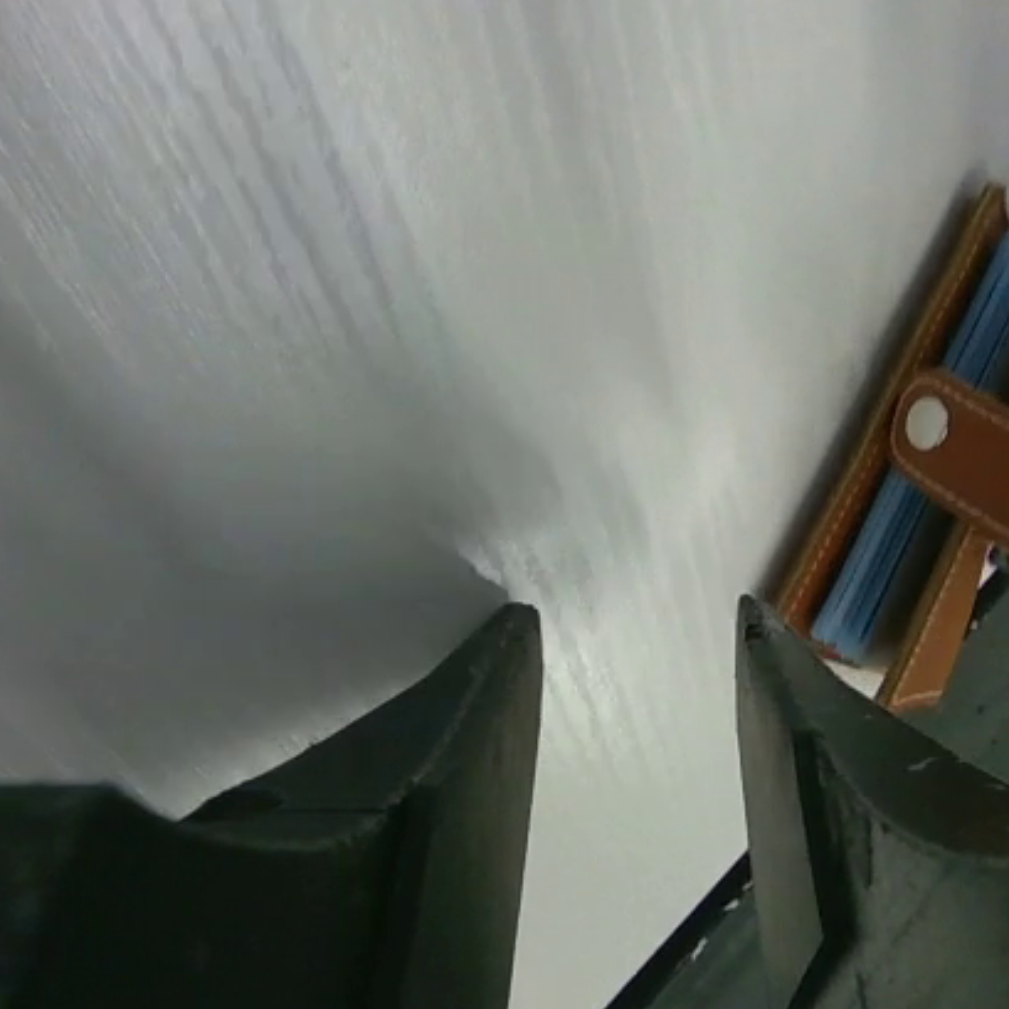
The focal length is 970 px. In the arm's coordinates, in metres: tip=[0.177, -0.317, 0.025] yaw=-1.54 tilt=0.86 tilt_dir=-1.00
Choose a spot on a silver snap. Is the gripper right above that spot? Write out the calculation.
Silver snap: at (926, 425)
Where the gripper would land: (574, 591)
Gap right in the picture ≈ 0.075 m
Gap up in the picture ≈ 0.012 m
Picture right, in the arm's axes = (cos(yaw), sin(yaw)) = (cos(-1.54), sin(-1.54)) = (0.031, -1.000)
Picture up, in the arm's axes = (-sin(yaw), cos(yaw)) = (1.000, 0.031)
Move = gap right × picture right + gap up × picture up = 0.075 × (0.031, -1.000) + 0.012 × (1.000, 0.031) = (0.014, -0.075) m
Goal = tip + move = (0.177, -0.317) + (0.014, -0.075) = (0.191, -0.392) m
Length of the move = √(0.014² + (-0.075)²) = 0.076 m
Lined up (within 0.02 m)? 0.076 ≥ 0.02, so no
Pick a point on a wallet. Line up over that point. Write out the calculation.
Wallet: at (988, 462)
Where the gripper would land: (574, 591)
Gap right in the picture ≈ 0.072 m
Gap up in the picture ≈ 0.010 m
Picture right, in the arm's axes = (cos(yaw), sin(yaw)) = (cos(-1.54), sin(-1.54)) = (0.031, -1.000)
Picture up, in the arm's axes = (-sin(yaw), cos(yaw)) = (1.000, 0.031)
Move = gap right × picture right + gap up × picture up = 0.072 × (0.031, -1.000) + 0.010 × (1.000, 0.031) = (0.012, -0.072) m
Goal = tip + move = (0.177, -0.317) + (0.012, -0.072) = (0.189, -0.389) m
Length of the move = √(0.012² + (-0.072)²) = 0.073 m
Lined up before moving (within 0.02 m)? 0.073 ≥ 0.02, so no
